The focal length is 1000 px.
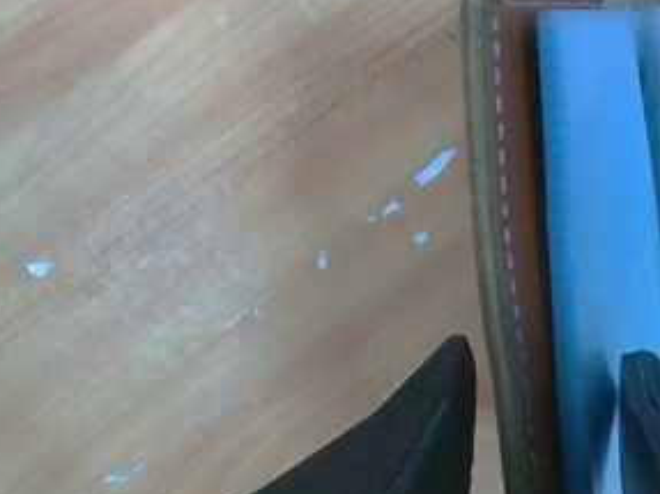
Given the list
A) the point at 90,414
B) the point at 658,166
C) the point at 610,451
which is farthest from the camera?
the point at 90,414

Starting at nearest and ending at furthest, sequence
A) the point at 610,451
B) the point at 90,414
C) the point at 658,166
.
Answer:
the point at 610,451 < the point at 658,166 < the point at 90,414

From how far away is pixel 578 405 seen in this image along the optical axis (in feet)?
0.392

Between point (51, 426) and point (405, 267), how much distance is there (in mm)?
68

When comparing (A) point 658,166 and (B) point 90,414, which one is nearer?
(A) point 658,166

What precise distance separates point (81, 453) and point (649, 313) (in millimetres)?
104

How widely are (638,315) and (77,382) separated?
3.93 inches

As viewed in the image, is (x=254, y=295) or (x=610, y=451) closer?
(x=610, y=451)

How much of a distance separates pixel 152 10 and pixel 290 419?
0.250 feet

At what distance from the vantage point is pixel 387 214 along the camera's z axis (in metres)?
0.183

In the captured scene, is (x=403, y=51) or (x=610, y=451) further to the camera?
(x=403, y=51)

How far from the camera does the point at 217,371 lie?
0.188 m

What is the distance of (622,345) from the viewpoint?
0.446 ft

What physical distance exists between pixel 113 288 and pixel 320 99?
0.049m

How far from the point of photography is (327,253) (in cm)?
18.4

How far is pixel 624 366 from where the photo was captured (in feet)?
0.425

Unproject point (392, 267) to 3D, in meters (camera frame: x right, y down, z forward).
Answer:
(0.012, 0.004, 0.184)

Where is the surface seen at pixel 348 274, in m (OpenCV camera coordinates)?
(0.004, 0.005, 0.185)

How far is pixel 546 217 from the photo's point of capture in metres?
0.116

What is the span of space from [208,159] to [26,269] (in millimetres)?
36

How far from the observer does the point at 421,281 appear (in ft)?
0.607

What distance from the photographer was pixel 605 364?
0.129m

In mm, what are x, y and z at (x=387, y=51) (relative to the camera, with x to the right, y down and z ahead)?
(11, -35, 178)
